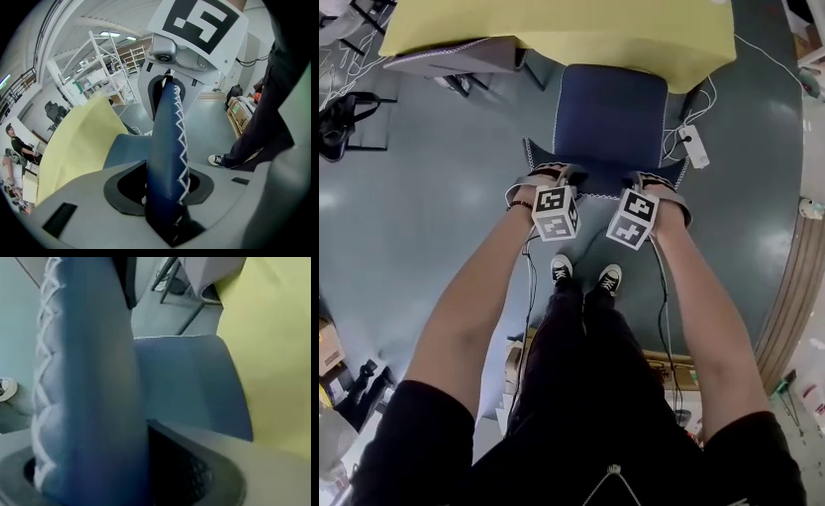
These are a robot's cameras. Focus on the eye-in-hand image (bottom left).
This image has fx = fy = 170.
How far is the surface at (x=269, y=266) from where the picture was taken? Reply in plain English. Depth: 328 millimetres.
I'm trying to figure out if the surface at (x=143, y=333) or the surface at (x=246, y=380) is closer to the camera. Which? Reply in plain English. The surface at (x=246, y=380), by the look of it.
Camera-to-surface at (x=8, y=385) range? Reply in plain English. It's roughly 691 millimetres from the lens.
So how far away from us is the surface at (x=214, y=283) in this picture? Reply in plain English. Looks like 645 millimetres.
